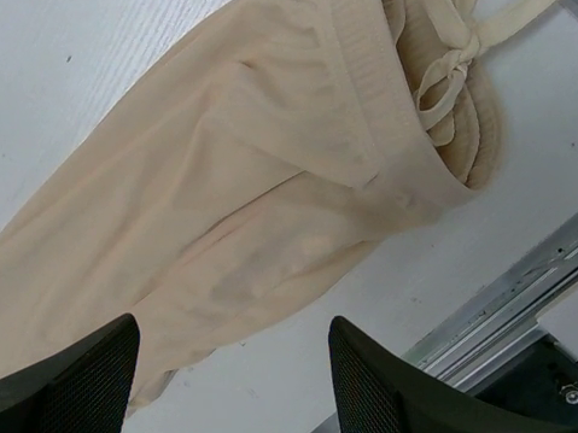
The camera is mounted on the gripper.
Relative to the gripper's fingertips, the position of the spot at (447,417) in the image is lower.
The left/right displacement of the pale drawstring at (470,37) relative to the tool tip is 0.12 meters to the right.
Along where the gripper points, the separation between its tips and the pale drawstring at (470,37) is 0.18 meters.
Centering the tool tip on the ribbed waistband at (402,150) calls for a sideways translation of 0.09 meters to the right.
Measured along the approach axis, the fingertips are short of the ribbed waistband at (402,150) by 0.15 meters.
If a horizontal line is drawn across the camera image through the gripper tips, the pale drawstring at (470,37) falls above it.
